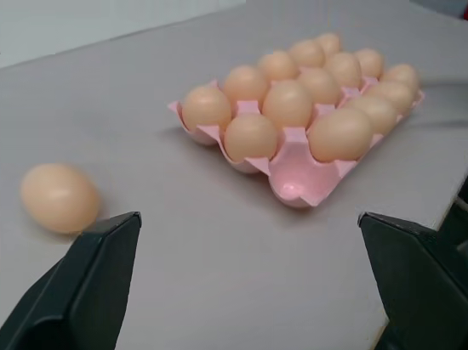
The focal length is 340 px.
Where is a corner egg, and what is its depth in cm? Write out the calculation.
Position in the image: (288, 106)
Edge pixels: (263, 107), (311, 102)
Span in pixels = sqrt((311 - 263)^2 + (107 - 102)^2) = 48 px
Actual span ≈ 3.7 cm
Distance from the camera = focal length * actual span / span in pixels = 340 * 3.7 / 48 = 26.2 cm
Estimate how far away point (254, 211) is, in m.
0.232
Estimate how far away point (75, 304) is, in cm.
6.1
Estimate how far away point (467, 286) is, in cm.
6.3
